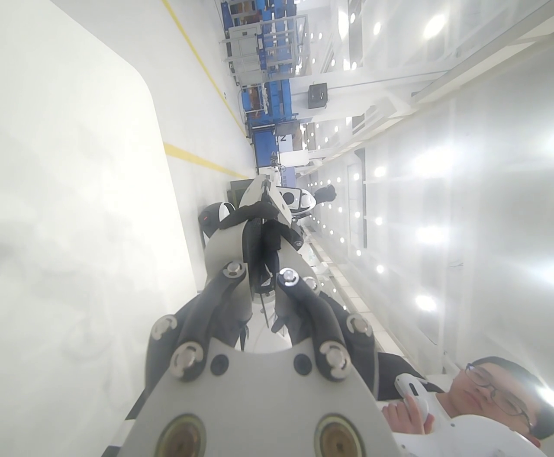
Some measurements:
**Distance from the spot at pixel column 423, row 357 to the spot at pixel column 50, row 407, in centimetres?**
I get 694.8 centimetres.

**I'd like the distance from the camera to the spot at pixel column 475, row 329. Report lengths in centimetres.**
372.8 centimetres from the camera.

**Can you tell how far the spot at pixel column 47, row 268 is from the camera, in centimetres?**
About 22.3 centimetres from the camera.

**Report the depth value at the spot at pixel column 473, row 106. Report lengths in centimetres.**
I'd say 353.4 centimetres.

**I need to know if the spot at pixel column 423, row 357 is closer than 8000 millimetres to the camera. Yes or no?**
yes

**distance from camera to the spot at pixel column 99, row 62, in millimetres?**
About 323 millimetres from the camera.

